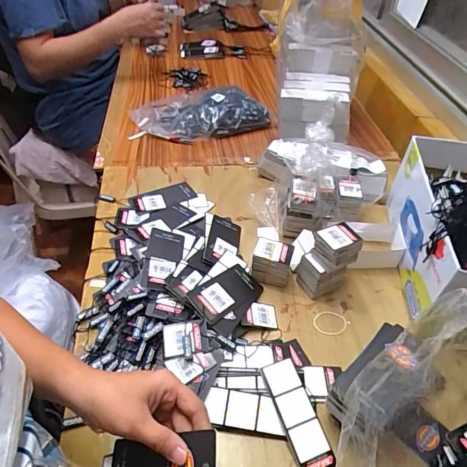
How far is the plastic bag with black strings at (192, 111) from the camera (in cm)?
85.1
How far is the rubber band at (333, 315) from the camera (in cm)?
51.7
